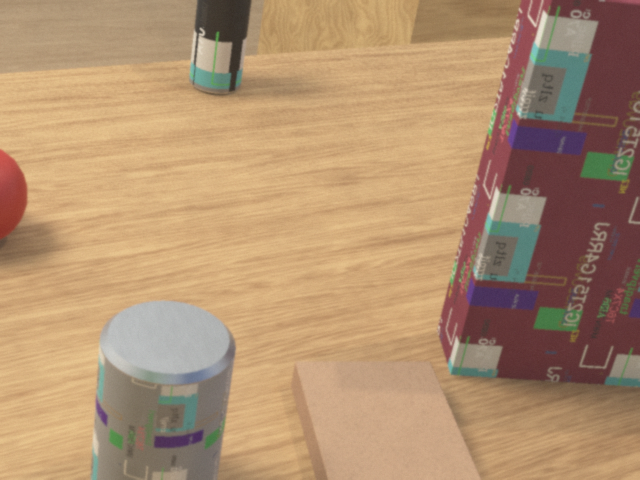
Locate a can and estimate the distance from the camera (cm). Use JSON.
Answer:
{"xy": [161, 393], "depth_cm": 59.7}

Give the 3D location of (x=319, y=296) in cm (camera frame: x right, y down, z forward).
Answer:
(0.0, 4.3, 87.7)

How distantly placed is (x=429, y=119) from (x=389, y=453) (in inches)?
21.83

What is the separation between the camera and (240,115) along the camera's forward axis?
1.127 m

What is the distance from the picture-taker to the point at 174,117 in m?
1.100

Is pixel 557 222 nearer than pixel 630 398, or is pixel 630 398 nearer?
pixel 557 222

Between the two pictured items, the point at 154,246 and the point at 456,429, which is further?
the point at 154,246

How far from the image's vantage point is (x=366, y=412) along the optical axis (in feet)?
2.400

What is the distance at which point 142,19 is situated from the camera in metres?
3.182

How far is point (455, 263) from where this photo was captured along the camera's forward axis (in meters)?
0.827

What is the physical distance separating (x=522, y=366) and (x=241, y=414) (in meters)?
0.210

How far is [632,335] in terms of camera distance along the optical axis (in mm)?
813

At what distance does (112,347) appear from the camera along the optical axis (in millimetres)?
607

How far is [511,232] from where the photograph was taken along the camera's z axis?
2.481ft

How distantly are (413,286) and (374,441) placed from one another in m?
0.223

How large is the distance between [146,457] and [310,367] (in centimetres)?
17.1

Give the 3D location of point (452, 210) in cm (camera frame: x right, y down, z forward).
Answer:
(11.9, -2.6, 102.7)

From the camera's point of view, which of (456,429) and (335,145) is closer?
(456,429)
